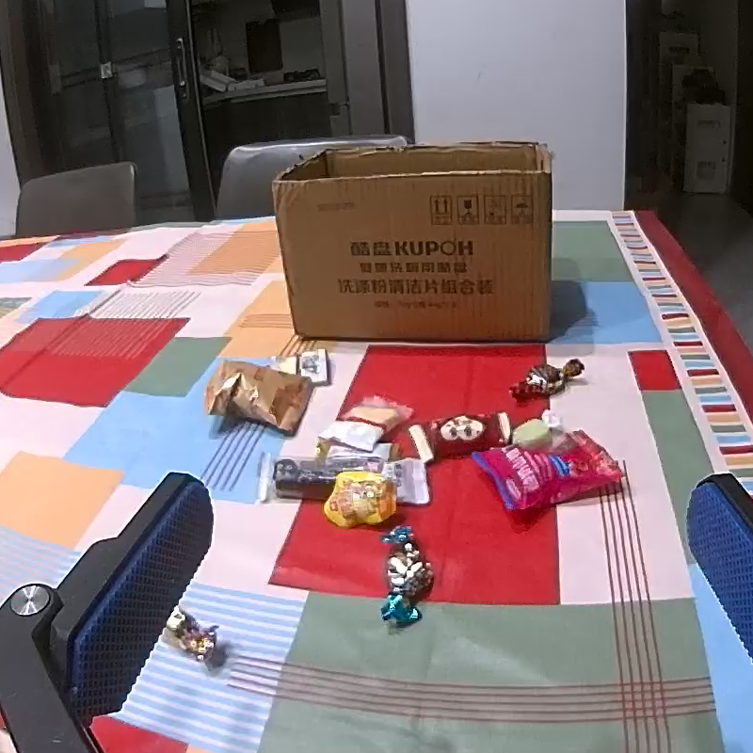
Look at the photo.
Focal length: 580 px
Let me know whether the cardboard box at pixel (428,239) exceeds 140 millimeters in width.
yes
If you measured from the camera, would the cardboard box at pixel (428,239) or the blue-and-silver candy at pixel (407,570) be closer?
the blue-and-silver candy
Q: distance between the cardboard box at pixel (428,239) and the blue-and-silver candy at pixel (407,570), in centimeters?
~27.3 centimeters
